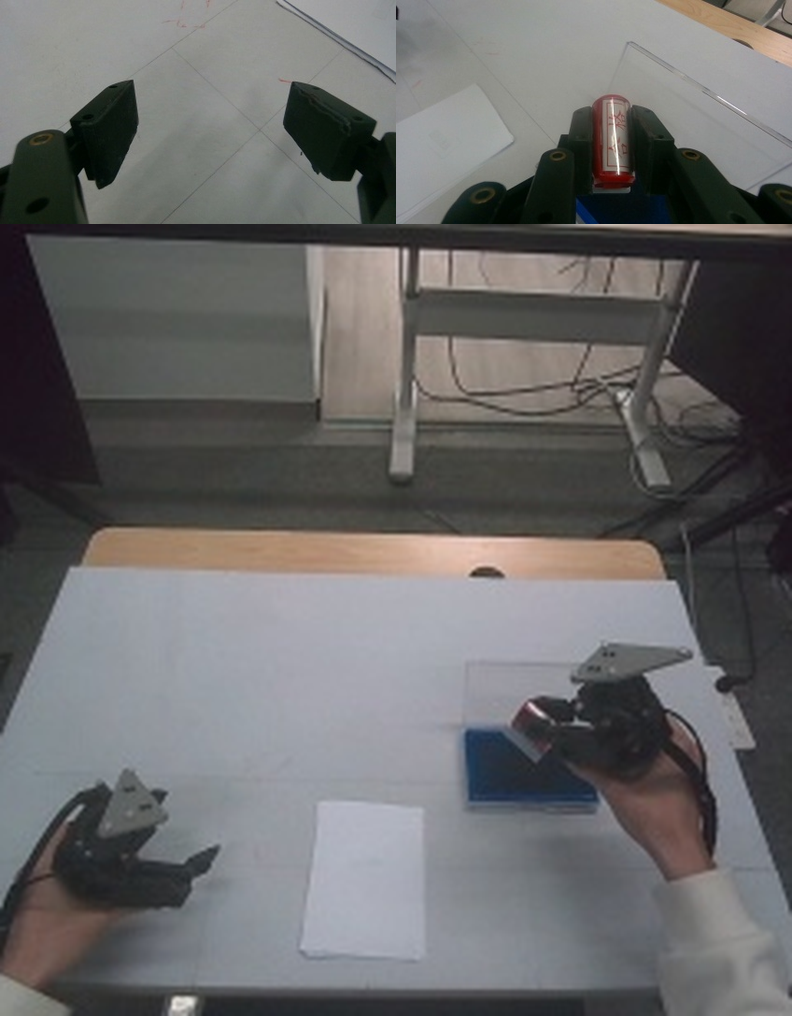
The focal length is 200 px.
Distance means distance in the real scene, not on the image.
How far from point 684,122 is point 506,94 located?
8.58 inches

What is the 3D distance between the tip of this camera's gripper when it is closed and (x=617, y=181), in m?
0.04

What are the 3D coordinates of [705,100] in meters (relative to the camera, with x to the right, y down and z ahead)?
(0.136, -0.014, 0.246)

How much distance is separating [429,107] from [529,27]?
0.593ft

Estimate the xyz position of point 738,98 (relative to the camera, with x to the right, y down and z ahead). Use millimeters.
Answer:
(177, -16, 247)

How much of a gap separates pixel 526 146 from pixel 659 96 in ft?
0.55

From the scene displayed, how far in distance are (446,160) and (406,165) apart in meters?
0.04

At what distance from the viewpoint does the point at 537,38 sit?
0.31 metres

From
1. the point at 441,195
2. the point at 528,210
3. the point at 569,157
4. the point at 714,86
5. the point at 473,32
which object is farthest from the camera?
the point at 473,32

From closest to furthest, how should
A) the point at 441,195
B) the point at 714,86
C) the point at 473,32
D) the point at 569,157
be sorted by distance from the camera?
the point at 569,157 → the point at 441,195 → the point at 714,86 → the point at 473,32

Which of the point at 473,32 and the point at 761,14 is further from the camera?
the point at 761,14

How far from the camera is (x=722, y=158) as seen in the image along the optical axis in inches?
8.19

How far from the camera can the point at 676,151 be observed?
7.2cm

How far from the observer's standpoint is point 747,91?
0.829 ft

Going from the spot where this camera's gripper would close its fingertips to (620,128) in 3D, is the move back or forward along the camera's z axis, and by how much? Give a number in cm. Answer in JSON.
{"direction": "back", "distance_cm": 1.7}

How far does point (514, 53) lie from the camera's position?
0.29 m

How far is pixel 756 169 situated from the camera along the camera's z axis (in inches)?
7.94

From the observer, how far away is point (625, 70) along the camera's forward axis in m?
0.27

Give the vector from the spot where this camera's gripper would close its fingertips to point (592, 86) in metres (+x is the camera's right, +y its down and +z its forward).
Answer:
(-0.010, -0.039, 0.147)

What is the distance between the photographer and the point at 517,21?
0.33 meters

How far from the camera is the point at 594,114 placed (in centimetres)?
10.5

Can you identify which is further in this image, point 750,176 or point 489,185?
point 750,176

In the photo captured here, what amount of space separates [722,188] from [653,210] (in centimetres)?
13.3

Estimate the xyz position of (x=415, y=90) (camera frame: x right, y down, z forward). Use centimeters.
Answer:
(-23.0, -2.8, 26.1)

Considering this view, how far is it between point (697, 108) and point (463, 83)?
0.30m

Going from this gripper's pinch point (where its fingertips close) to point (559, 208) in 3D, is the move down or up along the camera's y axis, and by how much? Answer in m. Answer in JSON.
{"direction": "down", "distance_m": 0.017}
